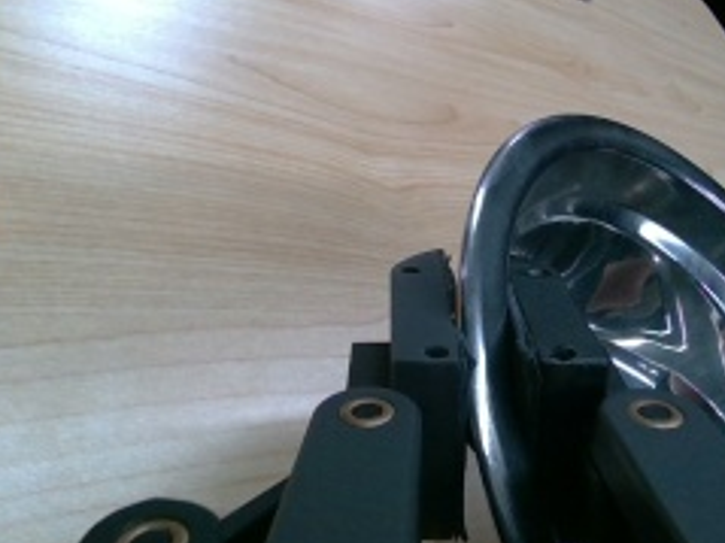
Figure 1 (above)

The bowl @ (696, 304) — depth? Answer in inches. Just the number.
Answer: 7.0
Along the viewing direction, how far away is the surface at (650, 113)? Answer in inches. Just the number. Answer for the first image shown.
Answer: 15.3
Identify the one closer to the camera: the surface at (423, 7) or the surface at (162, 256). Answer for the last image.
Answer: surface at (162, 256)
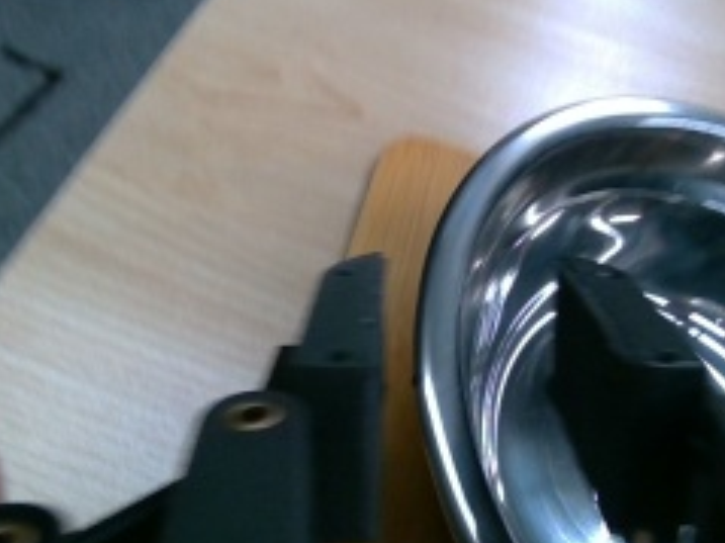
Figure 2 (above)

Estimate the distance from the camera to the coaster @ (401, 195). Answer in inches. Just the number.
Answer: 6.9
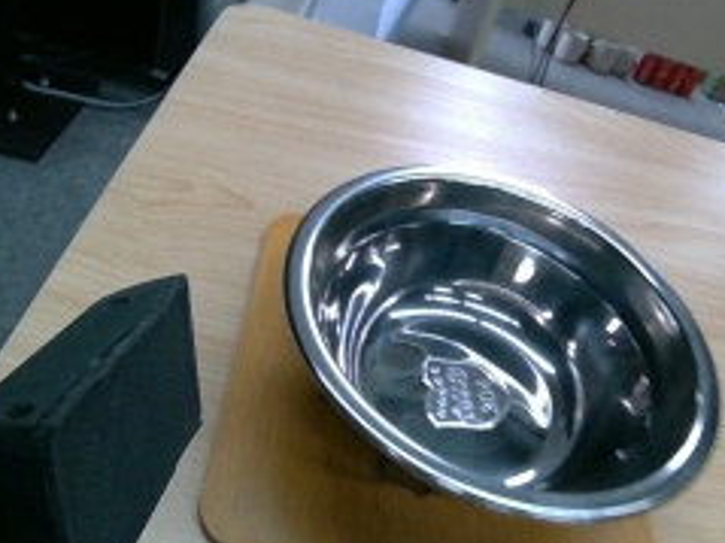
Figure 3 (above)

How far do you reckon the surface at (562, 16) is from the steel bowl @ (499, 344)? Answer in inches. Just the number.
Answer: 57.9
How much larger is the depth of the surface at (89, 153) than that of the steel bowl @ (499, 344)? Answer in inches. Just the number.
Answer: 42.1
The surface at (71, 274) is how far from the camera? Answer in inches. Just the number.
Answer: 9.2
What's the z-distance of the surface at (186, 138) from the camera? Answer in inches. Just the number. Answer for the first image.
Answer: 7.6
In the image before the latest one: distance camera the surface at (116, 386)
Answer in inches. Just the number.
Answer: 5.4
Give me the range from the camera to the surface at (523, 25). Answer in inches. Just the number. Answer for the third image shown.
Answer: 76.7
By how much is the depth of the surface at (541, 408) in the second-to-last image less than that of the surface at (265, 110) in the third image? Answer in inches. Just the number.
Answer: 8.1
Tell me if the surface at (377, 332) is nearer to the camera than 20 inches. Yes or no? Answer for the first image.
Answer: Yes
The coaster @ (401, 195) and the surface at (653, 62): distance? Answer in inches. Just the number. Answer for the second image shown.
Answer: 5.2
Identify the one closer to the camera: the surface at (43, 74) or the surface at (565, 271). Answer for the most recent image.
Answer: surface at (565, 271)
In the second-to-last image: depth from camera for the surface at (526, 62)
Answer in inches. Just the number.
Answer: 8.8
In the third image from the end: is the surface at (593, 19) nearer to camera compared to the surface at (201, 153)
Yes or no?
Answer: No
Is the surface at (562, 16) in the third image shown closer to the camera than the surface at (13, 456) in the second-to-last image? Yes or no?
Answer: No
